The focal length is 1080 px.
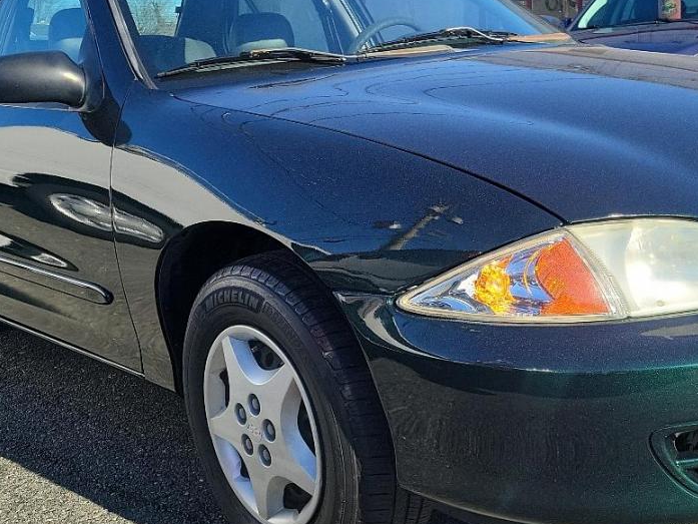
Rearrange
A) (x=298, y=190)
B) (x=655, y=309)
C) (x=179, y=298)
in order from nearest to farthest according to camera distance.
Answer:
(x=655, y=309) < (x=298, y=190) < (x=179, y=298)

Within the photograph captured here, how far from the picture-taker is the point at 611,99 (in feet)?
7.45

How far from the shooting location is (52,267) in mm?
2871

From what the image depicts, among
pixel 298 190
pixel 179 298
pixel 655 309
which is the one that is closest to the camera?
pixel 655 309

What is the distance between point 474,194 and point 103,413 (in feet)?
6.14

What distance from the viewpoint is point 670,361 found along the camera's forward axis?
1.65 metres

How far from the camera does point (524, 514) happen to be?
5.83ft

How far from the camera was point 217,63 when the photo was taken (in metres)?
2.70

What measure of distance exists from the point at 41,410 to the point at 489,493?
80.3 inches

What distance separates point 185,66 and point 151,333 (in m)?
0.66

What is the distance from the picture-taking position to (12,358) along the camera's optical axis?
160 inches

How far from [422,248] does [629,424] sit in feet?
1.48

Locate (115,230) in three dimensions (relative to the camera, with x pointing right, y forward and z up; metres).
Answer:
(-0.54, 2.57, 0.07)

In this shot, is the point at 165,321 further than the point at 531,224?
Yes

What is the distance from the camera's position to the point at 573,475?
1722mm

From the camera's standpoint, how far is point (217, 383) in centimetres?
232

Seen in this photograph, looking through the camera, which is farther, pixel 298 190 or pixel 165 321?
pixel 165 321

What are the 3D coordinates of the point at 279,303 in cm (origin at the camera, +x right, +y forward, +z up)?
(-13, 203, -8)

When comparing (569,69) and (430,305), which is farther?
(569,69)

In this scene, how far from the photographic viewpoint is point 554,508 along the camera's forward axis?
1752 mm

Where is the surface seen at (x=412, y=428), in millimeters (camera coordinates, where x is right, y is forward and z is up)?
(108, 1845, -281)

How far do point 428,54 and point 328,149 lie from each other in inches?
33.4

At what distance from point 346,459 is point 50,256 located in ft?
4.12
